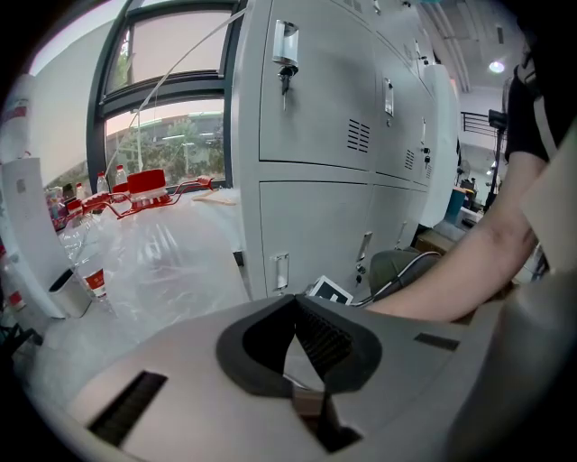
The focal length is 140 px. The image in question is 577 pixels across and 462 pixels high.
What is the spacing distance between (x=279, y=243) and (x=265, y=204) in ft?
0.276

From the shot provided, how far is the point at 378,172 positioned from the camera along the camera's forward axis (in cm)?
30.3

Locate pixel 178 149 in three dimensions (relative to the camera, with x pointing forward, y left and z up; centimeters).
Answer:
(72.9, 79.2, 57.3)

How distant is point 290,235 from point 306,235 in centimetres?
3.8

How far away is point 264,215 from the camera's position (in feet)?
0.750

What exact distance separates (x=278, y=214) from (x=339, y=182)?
5.73 inches

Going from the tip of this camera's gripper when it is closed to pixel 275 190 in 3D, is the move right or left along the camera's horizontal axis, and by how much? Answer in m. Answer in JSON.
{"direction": "left", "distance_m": 0.031}

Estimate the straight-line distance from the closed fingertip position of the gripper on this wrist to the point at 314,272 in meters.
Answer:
0.250

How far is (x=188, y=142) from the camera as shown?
736 millimetres

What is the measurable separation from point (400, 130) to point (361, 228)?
32.6 centimetres

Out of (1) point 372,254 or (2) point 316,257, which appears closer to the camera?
(2) point 316,257

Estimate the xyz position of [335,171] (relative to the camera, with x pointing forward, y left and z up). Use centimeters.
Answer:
(25.1, -9.2, 11.4)

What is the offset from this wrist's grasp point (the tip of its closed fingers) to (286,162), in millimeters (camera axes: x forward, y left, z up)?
(97, 14, 161)

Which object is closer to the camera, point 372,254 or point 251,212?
point 251,212

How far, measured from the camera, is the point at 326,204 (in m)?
0.274

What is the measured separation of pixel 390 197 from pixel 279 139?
38.3cm

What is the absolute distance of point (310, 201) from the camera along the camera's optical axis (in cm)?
25.5

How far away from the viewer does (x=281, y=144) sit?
0.628 feet

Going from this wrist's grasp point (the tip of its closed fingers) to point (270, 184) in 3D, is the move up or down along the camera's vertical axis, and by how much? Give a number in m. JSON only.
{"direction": "up", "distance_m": 0.125}

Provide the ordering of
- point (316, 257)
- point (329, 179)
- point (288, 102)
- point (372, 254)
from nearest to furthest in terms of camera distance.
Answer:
point (288, 102) < point (329, 179) < point (316, 257) < point (372, 254)

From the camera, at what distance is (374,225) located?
38.0 centimetres

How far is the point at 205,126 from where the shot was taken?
725 mm

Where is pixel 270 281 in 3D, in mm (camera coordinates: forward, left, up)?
(297, 45, -118)

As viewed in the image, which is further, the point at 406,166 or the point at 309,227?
the point at 406,166

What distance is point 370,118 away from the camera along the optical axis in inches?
9.05

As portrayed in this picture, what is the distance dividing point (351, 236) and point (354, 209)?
77 millimetres

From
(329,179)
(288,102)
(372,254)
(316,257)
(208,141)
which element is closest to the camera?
(288,102)
